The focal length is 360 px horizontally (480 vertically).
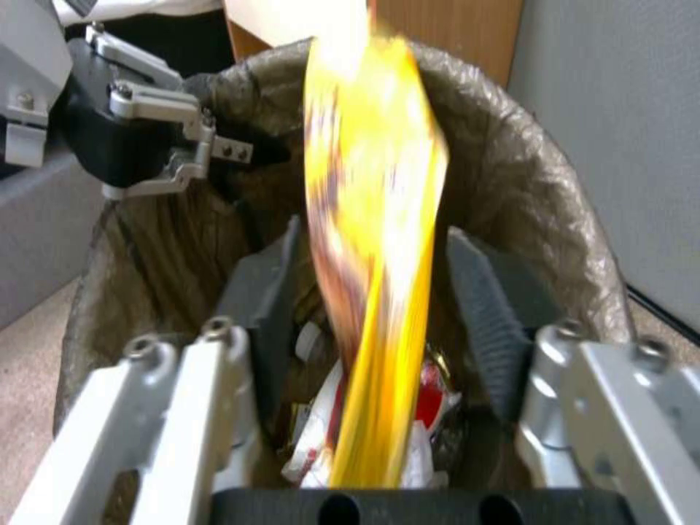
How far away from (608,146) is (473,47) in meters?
0.23

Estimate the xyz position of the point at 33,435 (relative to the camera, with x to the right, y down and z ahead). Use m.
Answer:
(-0.497, 0.202, 0.550)

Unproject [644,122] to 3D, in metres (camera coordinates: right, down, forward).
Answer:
(0.397, -0.143, 0.474)

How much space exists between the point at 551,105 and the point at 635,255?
0.723 feet

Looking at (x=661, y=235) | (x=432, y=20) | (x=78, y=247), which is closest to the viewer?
(x=432, y=20)

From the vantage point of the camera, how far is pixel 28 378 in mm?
608

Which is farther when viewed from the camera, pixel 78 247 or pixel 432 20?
pixel 78 247

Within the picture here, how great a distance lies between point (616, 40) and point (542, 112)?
0.13 meters

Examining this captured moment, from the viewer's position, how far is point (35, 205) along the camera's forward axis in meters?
0.58

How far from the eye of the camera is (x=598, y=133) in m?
0.52

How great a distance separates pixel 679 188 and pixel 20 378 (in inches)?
41.29

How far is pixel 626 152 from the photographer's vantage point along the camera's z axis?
1.655 feet

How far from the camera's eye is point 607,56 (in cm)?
47.6

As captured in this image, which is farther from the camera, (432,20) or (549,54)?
(549,54)

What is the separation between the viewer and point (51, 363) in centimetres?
62.2

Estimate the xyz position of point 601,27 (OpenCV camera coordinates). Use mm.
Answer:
(335, -238, 469)

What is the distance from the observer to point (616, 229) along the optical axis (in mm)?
560

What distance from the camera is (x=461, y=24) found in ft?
1.49

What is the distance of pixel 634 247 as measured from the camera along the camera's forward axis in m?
0.55

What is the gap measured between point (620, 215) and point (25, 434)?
3.168 feet

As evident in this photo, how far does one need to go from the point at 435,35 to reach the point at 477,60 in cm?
11.8

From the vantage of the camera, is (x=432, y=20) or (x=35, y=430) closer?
(x=432, y=20)

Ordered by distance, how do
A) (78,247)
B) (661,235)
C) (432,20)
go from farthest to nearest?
(78,247) → (661,235) → (432,20)
